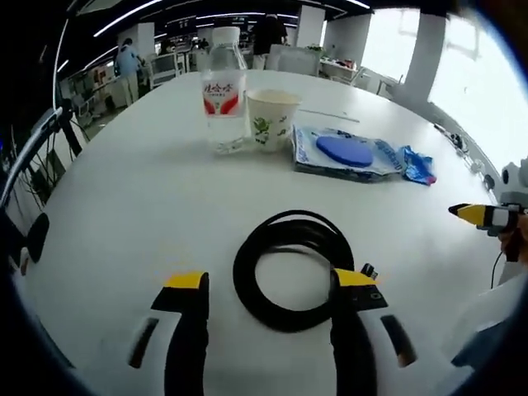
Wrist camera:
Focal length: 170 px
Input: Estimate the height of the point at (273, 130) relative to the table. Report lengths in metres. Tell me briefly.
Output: Its height is 0.041 m.
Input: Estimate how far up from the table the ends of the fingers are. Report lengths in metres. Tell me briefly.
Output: The drop is 0.025 m.
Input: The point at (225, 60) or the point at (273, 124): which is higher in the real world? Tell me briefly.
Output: The point at (225, 60) is higher.
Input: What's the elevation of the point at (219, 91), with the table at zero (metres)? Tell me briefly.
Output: It's 0.095 m up.
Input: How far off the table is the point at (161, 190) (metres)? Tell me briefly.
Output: It's 0.000 m up.
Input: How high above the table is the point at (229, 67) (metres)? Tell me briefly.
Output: It's 0.124 m up.
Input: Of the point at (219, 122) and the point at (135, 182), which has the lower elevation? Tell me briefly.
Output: It's the point at (135, 182).
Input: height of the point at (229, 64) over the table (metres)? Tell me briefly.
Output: It's 0.126 m up.
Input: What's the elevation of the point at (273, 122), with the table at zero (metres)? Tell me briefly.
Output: Its height is 0.053 m.
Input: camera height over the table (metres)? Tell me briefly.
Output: The camera is at 0.152 m.
